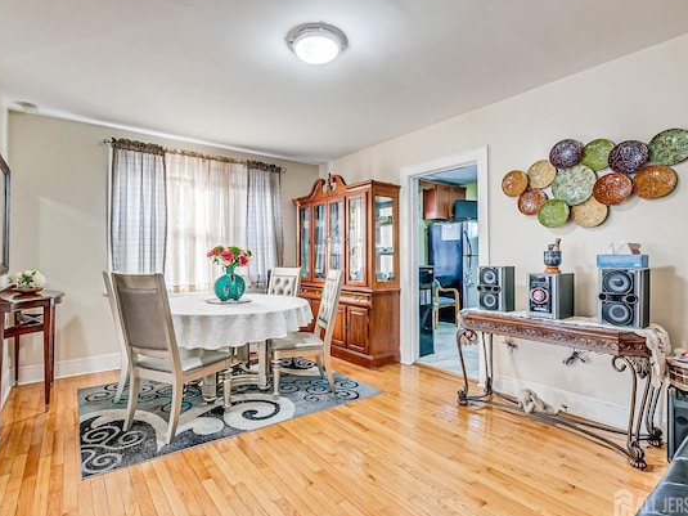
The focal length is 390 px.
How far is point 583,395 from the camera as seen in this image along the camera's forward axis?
2.82 metres

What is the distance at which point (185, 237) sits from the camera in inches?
172

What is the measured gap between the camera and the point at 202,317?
8.61ft

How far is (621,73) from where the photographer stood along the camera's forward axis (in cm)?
261

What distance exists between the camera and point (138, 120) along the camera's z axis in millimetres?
3697

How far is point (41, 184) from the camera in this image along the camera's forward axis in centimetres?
361

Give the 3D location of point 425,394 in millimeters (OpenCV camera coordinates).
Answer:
(676, 1144, 3285)

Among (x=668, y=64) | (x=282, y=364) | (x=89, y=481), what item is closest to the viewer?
(x=89, y=481)

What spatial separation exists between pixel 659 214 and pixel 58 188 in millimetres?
4894

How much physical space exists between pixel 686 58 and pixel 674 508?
253cm

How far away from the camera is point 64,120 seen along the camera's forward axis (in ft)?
12.1

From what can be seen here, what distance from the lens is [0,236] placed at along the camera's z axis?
305 centimetres

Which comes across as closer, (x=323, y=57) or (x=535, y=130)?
(x=323, y=57)

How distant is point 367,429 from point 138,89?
3.06 m

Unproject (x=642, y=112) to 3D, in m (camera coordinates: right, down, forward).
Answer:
(1.93, -0.94, 2.53)

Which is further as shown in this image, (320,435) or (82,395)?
(82,395)

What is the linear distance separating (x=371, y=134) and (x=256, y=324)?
8.25 ft

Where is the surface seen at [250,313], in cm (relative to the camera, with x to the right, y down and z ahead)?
(-66, 39, 272)

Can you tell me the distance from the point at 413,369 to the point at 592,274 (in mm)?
1909

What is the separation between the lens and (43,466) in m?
2.14

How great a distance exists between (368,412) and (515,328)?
3.98 feet

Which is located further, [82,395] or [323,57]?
[82,395]

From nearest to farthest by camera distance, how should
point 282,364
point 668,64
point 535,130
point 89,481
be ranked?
1. point 89,481
2. point 668,64
3. point 535,130
4. point 282,364
